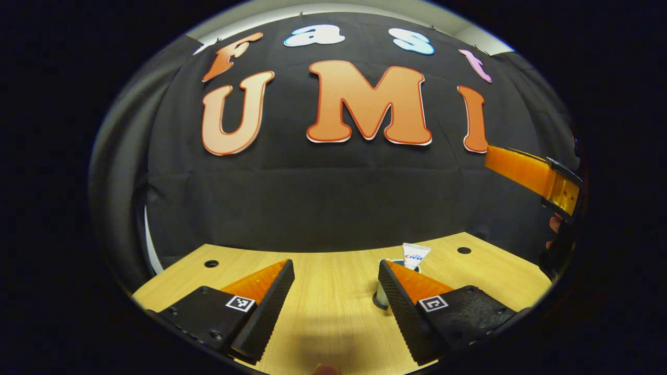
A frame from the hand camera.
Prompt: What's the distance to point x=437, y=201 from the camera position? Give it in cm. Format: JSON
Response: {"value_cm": 39.2}

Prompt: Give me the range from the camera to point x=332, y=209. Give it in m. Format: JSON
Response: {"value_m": 0.380}

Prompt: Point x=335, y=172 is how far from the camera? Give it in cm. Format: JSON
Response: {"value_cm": 36.0}

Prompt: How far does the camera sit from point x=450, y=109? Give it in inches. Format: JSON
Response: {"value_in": 12.8}

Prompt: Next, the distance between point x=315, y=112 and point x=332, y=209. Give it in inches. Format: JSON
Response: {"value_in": 10.0}

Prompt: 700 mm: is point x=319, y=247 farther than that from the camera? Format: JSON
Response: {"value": false}

